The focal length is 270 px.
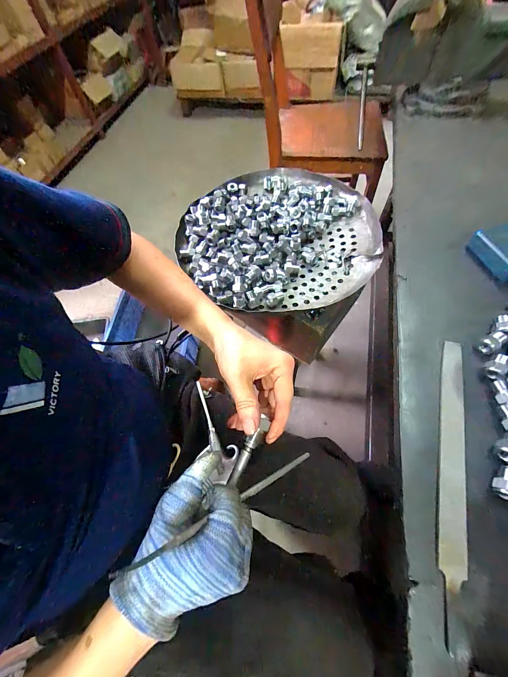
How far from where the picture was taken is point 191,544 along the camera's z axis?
189 millimetres

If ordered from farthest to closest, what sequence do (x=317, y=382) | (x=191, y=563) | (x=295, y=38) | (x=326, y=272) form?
(x=295, y=38)
(x=317, y=382)
(x=326, y=272)
(x=191, y=563)

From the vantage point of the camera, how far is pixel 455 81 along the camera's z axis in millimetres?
647

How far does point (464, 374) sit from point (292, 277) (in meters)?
0.30

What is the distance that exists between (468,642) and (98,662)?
11.77 inches

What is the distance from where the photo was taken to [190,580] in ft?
0.60

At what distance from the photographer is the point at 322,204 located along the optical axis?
0.56 meters

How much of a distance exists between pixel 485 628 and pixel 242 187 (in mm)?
740

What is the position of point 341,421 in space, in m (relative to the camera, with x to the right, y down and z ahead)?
(0.281, 0.266, 0.850)

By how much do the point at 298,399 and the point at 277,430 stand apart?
70.6cm

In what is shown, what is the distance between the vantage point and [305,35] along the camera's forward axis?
1590 mm

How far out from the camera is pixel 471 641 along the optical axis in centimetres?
22.7

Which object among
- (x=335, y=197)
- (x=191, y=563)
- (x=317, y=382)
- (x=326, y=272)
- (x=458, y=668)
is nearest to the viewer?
(x=191, y=563)

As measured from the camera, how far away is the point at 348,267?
494 millimetres

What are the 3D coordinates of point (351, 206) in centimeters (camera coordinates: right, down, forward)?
(20.1, -27.1, 54.4)

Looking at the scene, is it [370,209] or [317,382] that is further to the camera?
[317,382]

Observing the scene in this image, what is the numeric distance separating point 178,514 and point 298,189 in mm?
608

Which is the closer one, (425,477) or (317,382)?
(425,477)

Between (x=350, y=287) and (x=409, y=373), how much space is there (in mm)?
182

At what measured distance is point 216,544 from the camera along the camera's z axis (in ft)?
0.61

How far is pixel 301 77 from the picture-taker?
1.84 metres

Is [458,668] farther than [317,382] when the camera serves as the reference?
No

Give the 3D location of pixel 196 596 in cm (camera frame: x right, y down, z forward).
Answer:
(-4.0, 18.3, 18.9)
